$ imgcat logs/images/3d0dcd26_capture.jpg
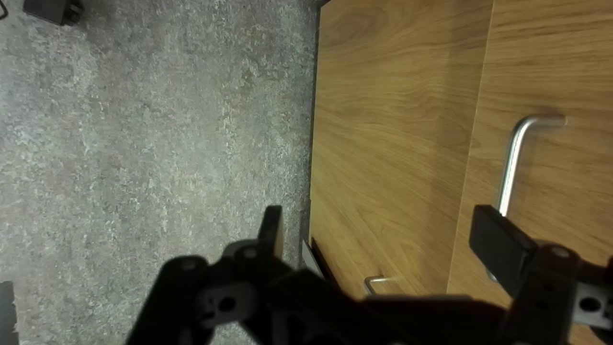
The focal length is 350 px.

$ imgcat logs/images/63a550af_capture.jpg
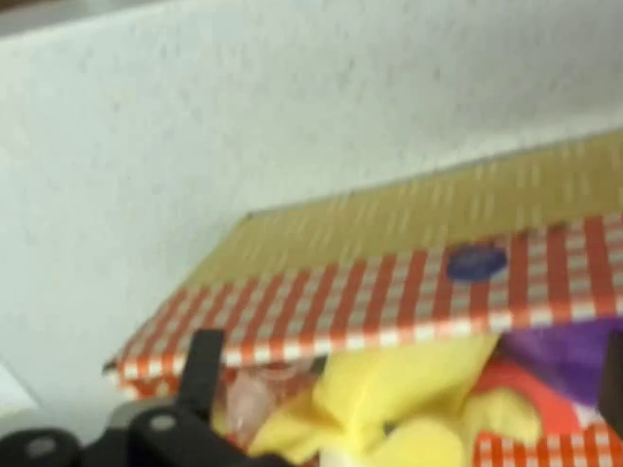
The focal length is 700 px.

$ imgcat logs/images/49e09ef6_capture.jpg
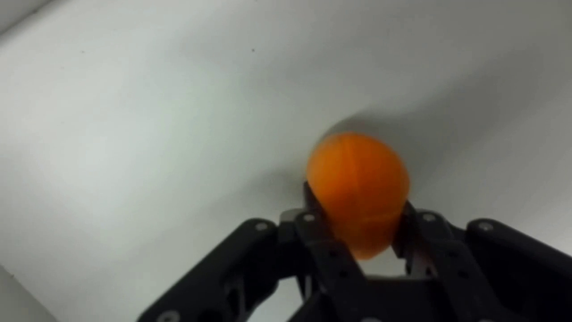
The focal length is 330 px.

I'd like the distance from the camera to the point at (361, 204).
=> 13.8 centimetres
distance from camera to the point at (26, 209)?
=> 17.1 centimetres
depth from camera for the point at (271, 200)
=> 18.0 centimetres
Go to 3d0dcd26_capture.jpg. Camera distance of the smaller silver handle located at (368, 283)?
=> 50.3 centimetres
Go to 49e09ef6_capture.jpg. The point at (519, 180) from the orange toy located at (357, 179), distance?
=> 11.3 centimetres
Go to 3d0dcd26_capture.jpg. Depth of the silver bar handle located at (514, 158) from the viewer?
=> 24.0 centimetres
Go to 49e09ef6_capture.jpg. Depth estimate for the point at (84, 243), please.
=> 17.9 centimetres
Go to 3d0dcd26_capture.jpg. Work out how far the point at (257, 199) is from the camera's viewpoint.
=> 99.6 centimetres
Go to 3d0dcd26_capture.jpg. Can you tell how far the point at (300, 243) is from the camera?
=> 106.7 centimetres
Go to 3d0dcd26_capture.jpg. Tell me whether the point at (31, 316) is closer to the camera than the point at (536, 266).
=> no
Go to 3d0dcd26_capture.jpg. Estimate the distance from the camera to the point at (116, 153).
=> 87.8 centimetres
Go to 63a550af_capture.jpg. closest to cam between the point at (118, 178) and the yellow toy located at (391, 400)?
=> the yellow toy located at (391, 400)
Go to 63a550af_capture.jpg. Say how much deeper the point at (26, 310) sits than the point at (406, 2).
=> 16.7 centimetres
